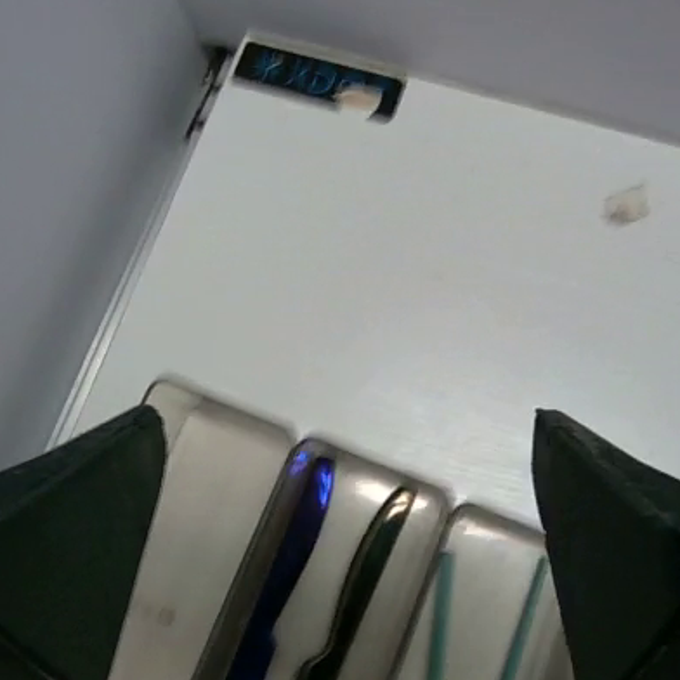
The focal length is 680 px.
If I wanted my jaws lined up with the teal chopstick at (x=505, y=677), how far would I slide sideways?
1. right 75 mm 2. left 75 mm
1.

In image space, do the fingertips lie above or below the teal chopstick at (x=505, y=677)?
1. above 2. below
1.

